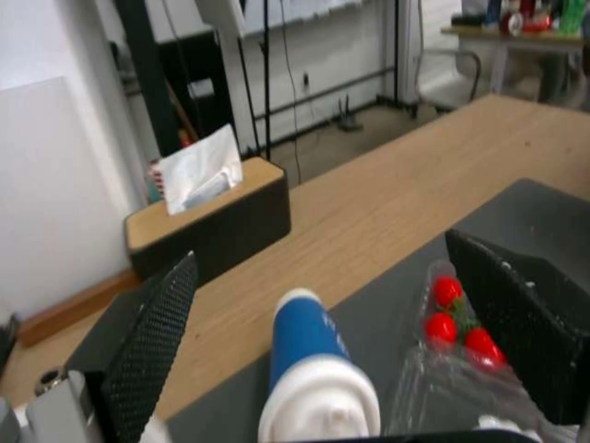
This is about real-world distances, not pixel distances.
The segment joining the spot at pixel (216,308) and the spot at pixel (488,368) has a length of 31 cm.
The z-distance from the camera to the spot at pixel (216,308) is 41 cm.
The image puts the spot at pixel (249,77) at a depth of 246 cm.
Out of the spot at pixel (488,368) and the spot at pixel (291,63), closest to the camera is the spot at pixel (488,368).
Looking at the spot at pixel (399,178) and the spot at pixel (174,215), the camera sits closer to the spot at pixel (174,215).
